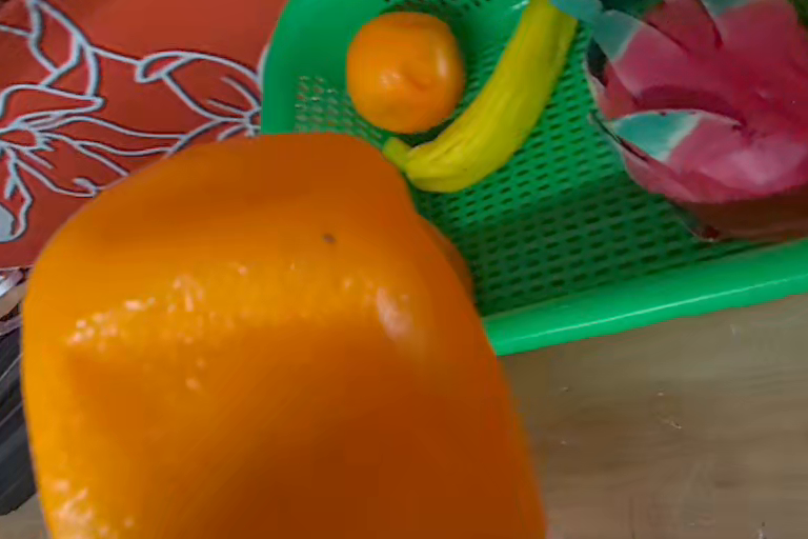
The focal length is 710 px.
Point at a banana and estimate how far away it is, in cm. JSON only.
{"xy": [446, 165], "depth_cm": 41.3}
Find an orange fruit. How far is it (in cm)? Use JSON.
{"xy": [404, 60], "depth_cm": 42.3}
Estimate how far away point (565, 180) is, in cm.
39.2
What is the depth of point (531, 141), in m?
0.413
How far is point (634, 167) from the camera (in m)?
0.304
